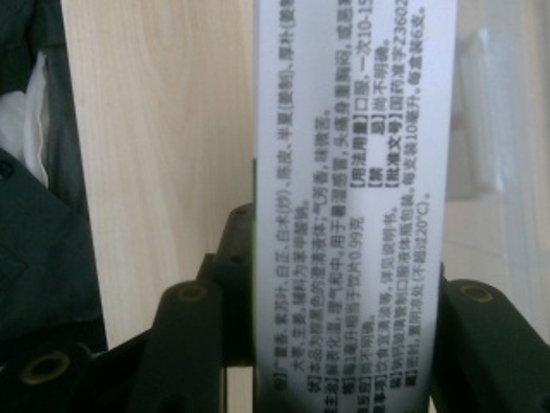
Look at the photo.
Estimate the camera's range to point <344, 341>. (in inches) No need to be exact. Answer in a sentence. The depth of point <344, 341> is 3 in.
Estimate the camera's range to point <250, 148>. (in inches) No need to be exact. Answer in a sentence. The depth of point <250, 148> is 9 in.
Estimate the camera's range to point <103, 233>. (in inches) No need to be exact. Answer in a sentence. The depth of point <103, 233> is 10 in.
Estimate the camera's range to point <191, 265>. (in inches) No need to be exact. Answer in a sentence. The depth of point <191, 265> is 10 in.
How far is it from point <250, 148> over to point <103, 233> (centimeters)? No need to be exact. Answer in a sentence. The estimated distance from point <103, 233> to point <250, 148> is 11 cm.
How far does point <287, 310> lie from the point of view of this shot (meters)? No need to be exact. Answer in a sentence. From the lens, point <287, 310> is about 0.07 m away.
